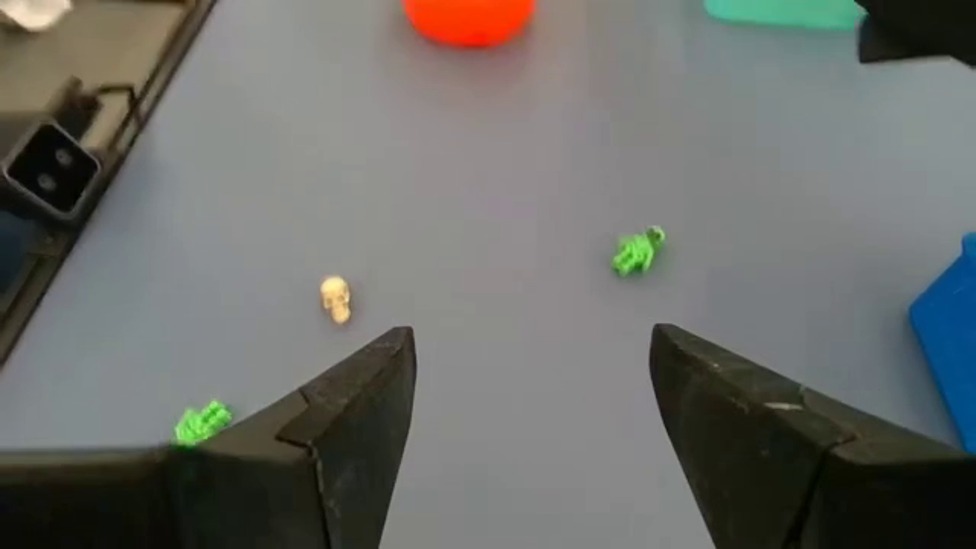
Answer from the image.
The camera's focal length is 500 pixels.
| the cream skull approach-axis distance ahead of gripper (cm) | 14.4 |
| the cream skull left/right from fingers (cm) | left 9.1 |
